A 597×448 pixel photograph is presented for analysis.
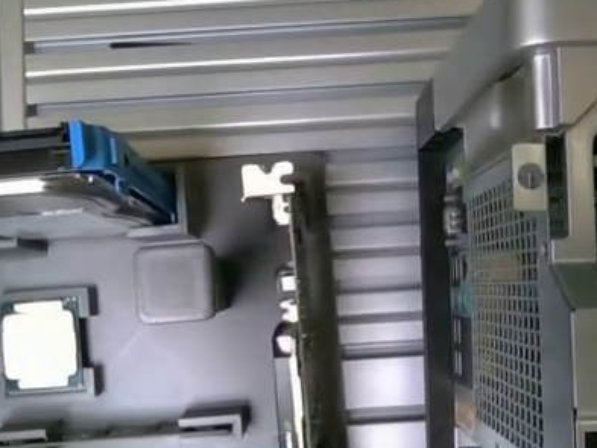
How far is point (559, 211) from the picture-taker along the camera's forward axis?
21.3 centimetres

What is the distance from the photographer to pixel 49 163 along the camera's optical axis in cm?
21.1

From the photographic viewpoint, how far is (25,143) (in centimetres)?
21.3

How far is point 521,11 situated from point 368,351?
0.216m

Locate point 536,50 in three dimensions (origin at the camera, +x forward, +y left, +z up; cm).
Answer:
(20.8, -8.1, 5.9)

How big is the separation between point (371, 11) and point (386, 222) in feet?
0.434

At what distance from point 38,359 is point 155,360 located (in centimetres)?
6.6

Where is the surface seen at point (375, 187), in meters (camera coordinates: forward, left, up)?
(0.371, -0.047, 0.022)

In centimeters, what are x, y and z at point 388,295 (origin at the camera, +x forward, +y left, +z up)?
(36.3, -5.4, -4.4)

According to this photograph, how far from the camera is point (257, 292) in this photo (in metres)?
0.354

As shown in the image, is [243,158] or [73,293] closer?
[73,293]

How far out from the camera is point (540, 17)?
8.07 inches

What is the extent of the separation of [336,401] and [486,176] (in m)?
0.161

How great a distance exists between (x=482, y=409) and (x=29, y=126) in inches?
12.32

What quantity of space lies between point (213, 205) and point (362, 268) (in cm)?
9.8

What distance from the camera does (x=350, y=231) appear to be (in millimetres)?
369

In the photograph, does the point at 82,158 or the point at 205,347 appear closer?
the point at 82,158

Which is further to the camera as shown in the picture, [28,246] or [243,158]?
[243,158]

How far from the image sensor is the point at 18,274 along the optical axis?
1.164 feet

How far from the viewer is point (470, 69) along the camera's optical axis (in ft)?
0.837

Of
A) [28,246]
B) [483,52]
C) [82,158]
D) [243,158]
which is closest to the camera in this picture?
[82,158]

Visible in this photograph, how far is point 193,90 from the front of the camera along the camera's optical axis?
37.8 centimetres

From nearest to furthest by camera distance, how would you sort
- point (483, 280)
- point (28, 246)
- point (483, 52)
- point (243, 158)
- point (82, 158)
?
1. point (82, 158)
2. point (483, 52)
3. point (483, 280)
4. point (28, 246)
5. point (243, 158)
